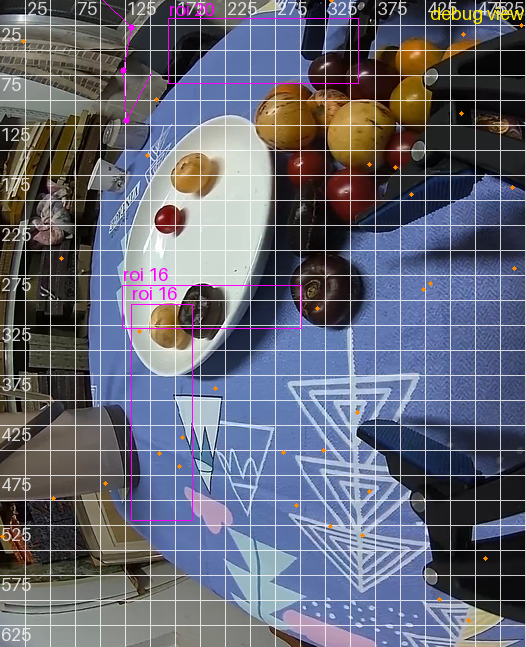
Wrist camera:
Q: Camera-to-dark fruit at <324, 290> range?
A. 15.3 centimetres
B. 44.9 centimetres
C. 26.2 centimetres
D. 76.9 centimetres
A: A
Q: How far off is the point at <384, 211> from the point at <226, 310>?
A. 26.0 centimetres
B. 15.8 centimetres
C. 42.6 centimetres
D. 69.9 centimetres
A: B
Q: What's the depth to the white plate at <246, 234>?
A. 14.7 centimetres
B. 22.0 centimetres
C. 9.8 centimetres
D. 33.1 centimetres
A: B
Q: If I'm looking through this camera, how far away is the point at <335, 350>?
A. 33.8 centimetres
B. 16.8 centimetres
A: B
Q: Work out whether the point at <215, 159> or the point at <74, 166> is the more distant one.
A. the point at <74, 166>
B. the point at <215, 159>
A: A
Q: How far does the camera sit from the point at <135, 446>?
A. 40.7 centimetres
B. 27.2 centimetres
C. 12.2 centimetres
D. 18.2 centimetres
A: A
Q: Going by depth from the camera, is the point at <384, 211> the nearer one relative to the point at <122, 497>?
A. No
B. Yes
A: B
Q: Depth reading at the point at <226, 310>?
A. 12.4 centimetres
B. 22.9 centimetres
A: B
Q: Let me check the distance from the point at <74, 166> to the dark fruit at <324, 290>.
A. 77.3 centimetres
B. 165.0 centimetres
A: B
